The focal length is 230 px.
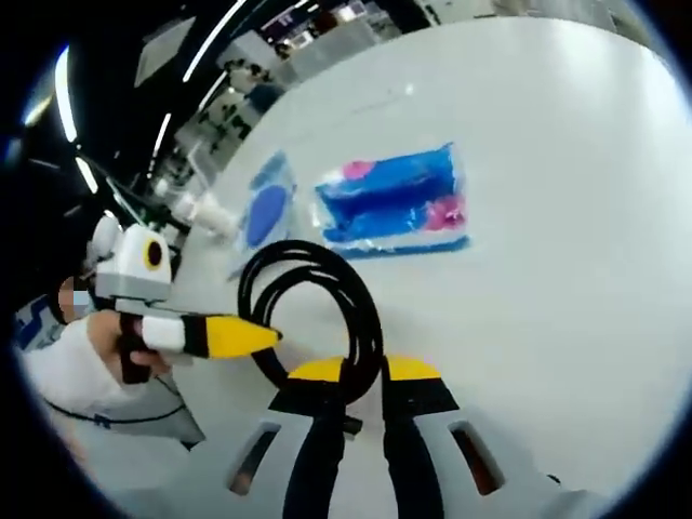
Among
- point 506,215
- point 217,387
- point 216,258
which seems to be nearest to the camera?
point 506,215

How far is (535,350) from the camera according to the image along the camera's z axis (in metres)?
0.094

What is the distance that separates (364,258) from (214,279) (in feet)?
0.974

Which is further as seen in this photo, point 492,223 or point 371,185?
point 371,185

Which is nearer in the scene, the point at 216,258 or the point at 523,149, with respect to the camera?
the point at 523,149

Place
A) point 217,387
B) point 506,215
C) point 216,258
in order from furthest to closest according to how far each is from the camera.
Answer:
point 216,258
point 217,387
point 506,215

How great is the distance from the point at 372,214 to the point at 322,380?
144mm

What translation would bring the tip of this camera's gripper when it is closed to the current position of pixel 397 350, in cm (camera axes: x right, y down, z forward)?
(1.5, 1.0, 1.3)

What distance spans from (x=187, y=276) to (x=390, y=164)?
1.741ft

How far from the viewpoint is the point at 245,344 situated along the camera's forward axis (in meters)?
0.118

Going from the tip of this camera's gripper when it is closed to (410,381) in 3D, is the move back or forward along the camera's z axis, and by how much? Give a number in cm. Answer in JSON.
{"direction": "back", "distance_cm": 4.7}

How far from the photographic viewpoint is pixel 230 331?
11.9cm

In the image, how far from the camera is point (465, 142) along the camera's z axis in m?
0.187

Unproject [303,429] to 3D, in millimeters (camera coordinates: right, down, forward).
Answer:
(-16, 53, 52)

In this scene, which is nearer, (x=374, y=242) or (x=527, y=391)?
(x=527, y=391)

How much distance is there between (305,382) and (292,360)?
11.7 centimetres

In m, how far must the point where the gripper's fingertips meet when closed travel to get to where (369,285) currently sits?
0.057

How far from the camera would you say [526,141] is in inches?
5.90

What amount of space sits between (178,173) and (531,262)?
17.897 feet

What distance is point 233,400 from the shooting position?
0.641ft

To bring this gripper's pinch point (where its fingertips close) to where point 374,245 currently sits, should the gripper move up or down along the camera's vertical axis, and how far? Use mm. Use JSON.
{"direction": "up", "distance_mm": 61}

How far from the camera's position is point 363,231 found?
0.194 m

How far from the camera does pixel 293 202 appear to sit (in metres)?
0.293

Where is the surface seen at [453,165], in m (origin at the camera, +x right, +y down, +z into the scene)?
(0.068, -0.061, 0.143)

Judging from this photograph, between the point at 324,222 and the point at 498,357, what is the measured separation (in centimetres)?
17.8

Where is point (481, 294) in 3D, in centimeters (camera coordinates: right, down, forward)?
(7.9, 2.6, 12.8)

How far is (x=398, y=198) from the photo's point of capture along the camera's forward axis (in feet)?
0.583
